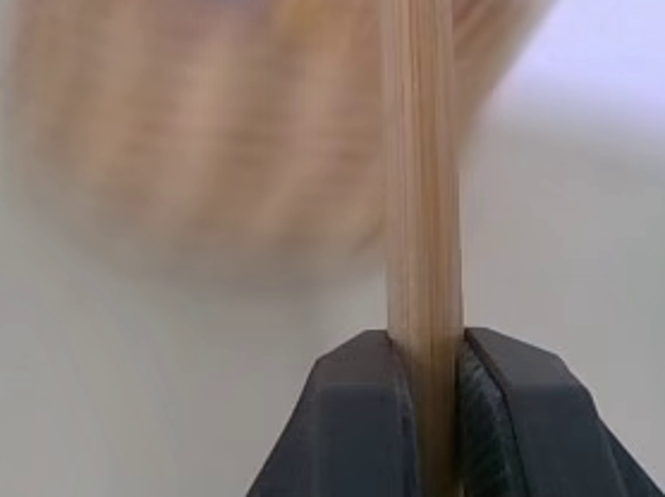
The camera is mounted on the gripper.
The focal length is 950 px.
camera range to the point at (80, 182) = 35.7 centimeters
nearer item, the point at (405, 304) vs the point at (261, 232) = the point at (405, 304)
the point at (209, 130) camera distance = 33.4 centimeters
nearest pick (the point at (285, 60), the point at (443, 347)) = the point at (443, 347)
